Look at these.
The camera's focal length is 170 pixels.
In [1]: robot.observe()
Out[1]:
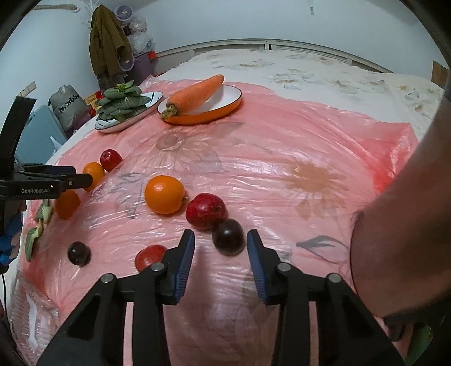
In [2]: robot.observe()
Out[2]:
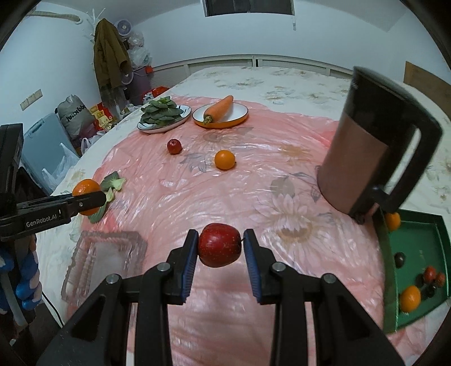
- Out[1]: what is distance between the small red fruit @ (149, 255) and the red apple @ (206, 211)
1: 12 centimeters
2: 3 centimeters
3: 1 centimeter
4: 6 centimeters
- 4: 6 centimeters
